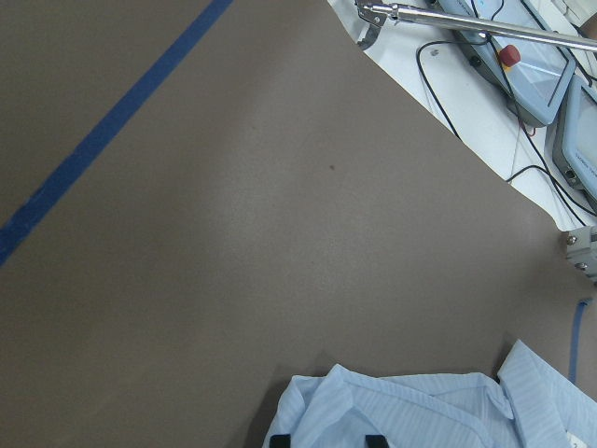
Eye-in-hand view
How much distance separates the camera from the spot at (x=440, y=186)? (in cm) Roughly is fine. Maybe 35 cm.
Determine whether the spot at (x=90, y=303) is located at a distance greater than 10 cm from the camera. yes
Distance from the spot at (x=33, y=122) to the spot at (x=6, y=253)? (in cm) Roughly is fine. Around 6 cm.
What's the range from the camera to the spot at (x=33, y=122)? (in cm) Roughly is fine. It's 20 cm away.
